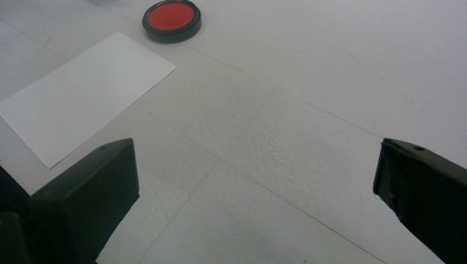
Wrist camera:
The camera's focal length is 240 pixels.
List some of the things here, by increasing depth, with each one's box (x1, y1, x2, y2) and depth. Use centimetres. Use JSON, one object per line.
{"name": "white paper sheet", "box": [0, 33, 176, 168], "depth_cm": 22.5}
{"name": "red and black button", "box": [142, 0, 202, 43], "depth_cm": 27.6}

